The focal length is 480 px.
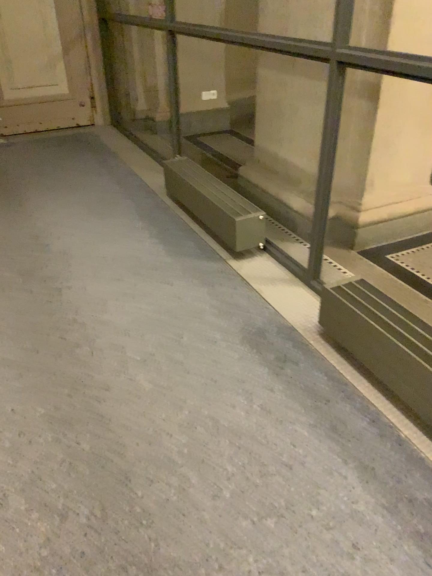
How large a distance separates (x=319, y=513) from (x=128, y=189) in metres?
3.01

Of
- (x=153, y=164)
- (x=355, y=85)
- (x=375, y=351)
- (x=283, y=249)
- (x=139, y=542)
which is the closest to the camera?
(x=139, y=542)

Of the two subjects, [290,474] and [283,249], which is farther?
[283,249]

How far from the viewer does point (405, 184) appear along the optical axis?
3.08 meters

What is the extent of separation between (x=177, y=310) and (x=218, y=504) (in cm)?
109

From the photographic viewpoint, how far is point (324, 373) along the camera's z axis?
2004 mm

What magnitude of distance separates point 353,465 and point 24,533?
1.07m

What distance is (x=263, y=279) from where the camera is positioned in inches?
105

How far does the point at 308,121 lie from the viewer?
9.38 feet

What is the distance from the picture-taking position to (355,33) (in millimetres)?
2494

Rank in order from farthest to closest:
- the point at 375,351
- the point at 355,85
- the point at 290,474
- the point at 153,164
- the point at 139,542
the point at 153,164 → the point at 355,85 → the point at 375,351 → the point at 290,474 → the point at 139,542

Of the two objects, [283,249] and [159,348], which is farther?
[283,249]

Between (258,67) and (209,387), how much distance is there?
7.33 feet

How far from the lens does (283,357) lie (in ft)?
6.88

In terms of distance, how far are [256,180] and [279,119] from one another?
0.49 meters

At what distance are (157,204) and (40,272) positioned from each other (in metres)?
1.16

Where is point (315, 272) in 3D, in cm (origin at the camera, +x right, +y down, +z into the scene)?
(55, -5, 264)

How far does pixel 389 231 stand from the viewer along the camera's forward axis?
10.1 ft

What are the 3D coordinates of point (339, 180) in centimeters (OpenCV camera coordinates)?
(77, -63, 294)

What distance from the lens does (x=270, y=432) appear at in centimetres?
174

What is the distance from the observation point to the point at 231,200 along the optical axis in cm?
292

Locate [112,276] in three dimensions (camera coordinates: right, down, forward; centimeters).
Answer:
(-58, -3, 271)

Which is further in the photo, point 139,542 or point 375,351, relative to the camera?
point 375,351
